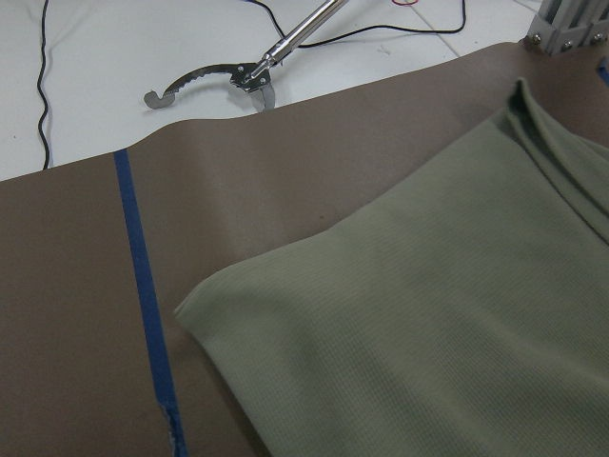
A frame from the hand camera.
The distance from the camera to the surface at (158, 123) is 51.1 cm.
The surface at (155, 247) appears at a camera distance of 29.0 cm.
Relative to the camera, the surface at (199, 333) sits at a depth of 25.6 cm.
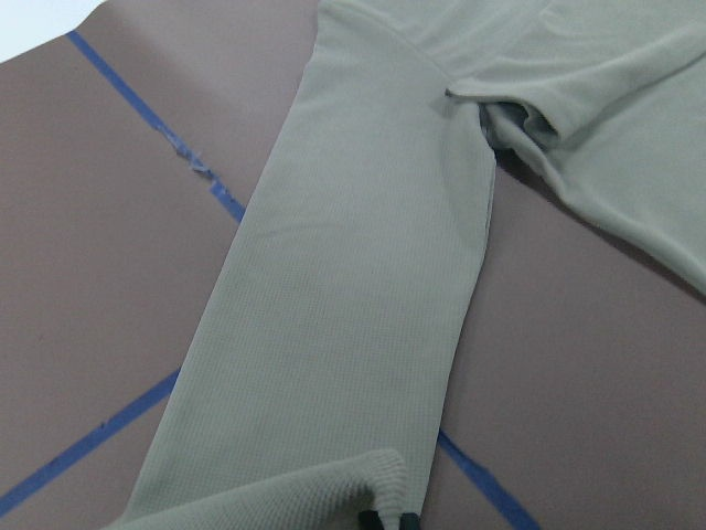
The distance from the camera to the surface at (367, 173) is 37.1 cm.
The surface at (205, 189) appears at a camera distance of 37.8 cm.
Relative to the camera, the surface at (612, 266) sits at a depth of 30.9 cm.
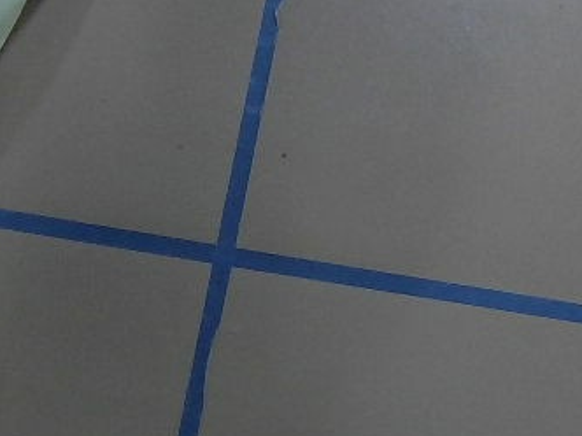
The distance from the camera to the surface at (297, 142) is 43.3 cm.
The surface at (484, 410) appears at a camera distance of 41.6 cm.
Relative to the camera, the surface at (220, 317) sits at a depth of 42.9 cm.
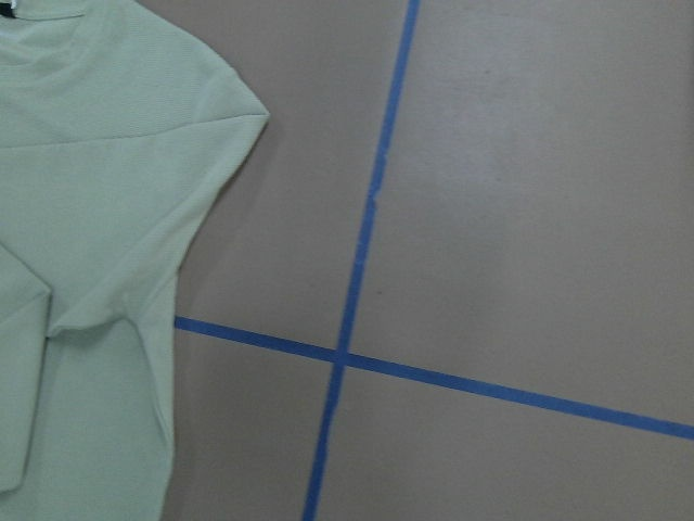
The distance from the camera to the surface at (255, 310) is 40.8 cm.
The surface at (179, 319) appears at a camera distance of 41.0 cm.
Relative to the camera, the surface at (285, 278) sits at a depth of 41.2 cm.
